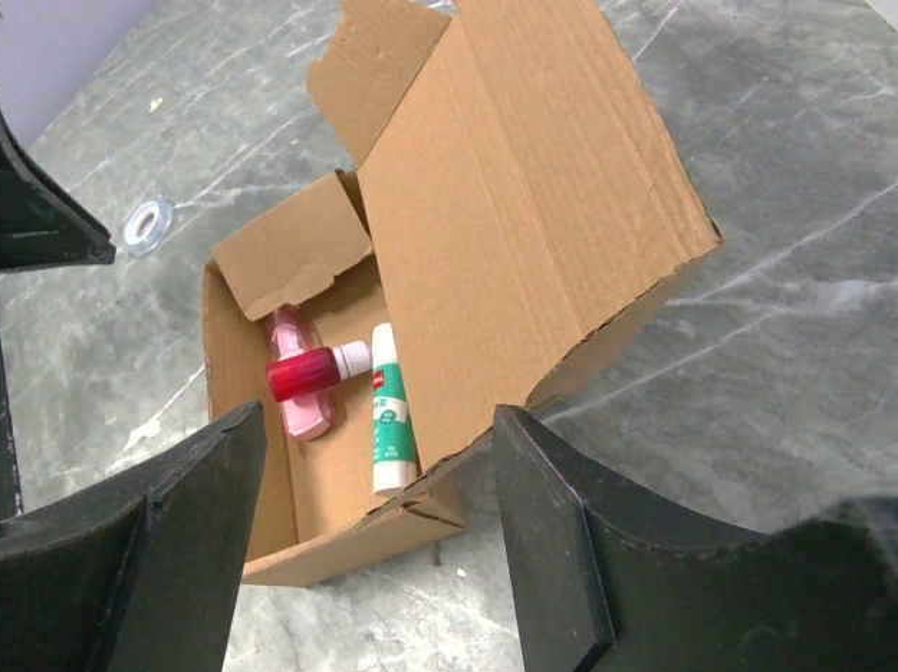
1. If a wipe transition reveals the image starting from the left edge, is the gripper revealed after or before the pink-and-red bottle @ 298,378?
After.
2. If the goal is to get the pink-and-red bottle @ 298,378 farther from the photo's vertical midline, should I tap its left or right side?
Right.
